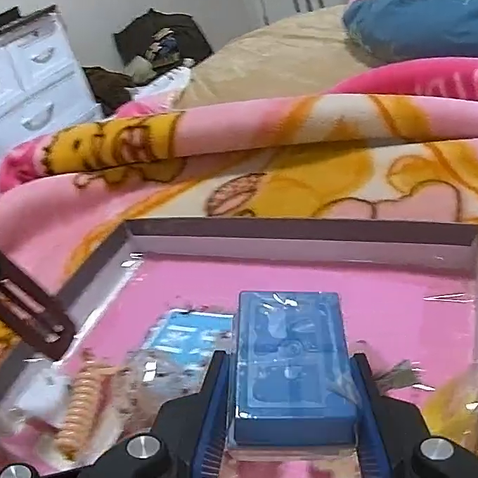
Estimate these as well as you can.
Question: Estimate how far from the lens the blue rectangular box at [294, 385] is. In centimetres, please.
Answer: 10.0 cm

Question: Can I get the width of the blue rectangular box at [294, 385] in centimetres?
Answer: 2.8 cm

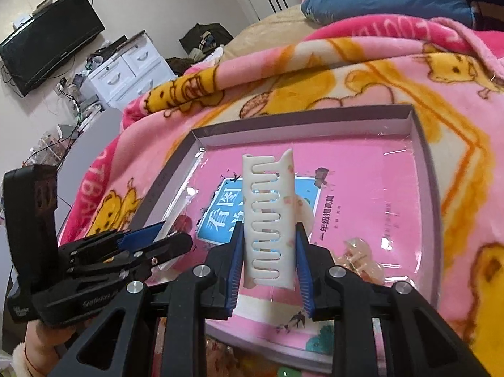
Question: Estimate how far from the lens the white wavy-toothed hair clip is. In centimetres, please.
Answer: 10.7 cm

Question: Can I get the width of the white wavy-toothed hair clip in centimetres?
Answer: 2.5 cm

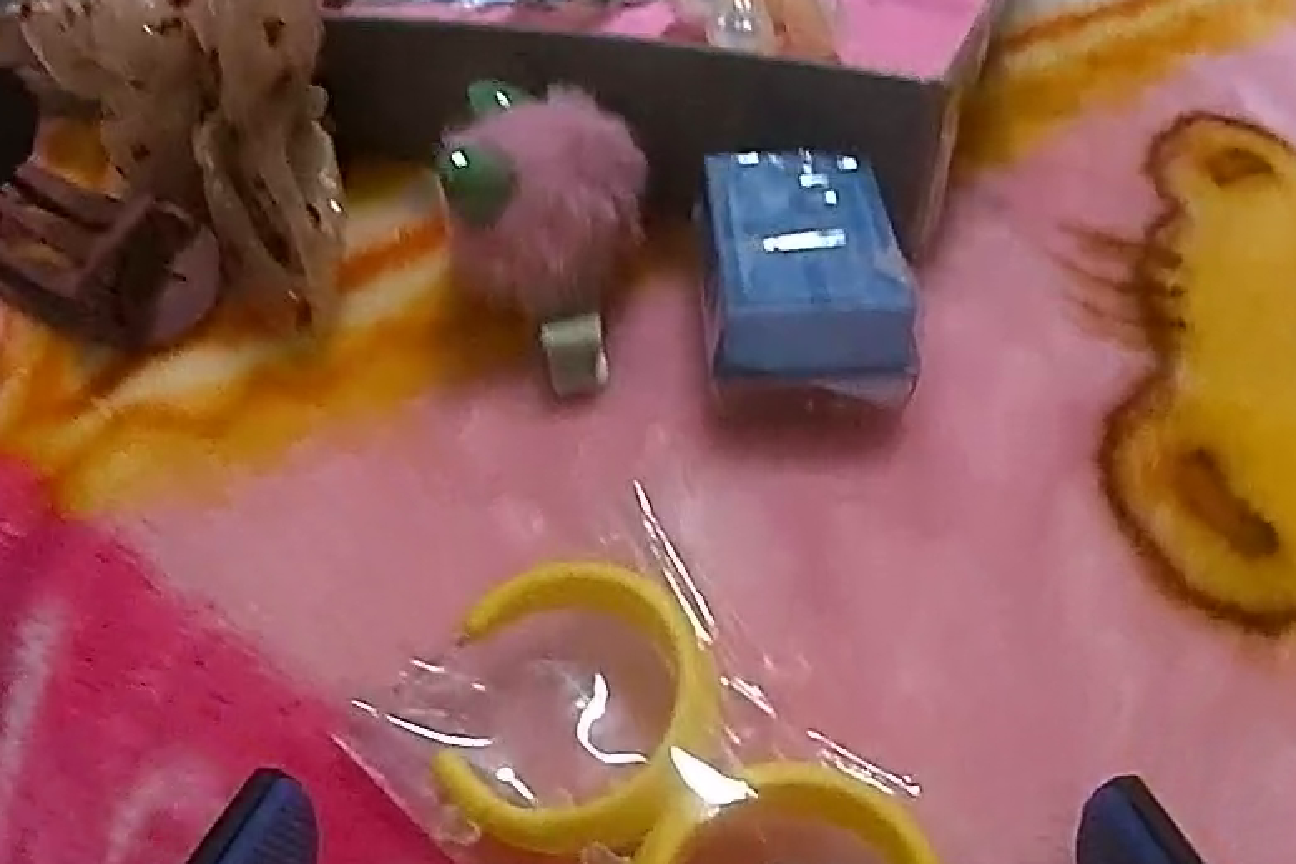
Question: Estimate how far from the lens the small blue box at [810, 293] is. In centimetres, please.
Answer: 14.7 cm

Question: Can I get the width of the small blue box at [810, 293] in centimetres?
Answer: 3.1 cm

